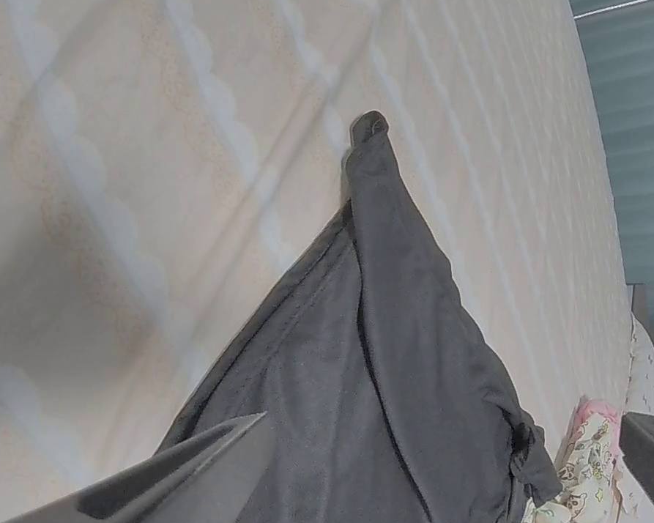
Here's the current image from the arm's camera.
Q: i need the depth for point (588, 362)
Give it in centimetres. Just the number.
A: 69.9
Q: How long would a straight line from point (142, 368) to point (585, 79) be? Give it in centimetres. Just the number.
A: 122.1
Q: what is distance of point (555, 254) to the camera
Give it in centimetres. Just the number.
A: 54.9
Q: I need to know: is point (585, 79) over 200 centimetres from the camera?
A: no
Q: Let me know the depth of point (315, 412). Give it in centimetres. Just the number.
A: 22.7
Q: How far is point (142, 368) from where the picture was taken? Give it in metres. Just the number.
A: 0.174
